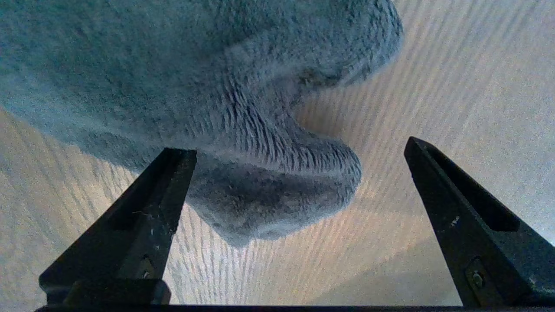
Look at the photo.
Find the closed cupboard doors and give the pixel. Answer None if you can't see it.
None
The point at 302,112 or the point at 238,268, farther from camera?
My answer is the point at 238,268.
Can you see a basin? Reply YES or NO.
NO
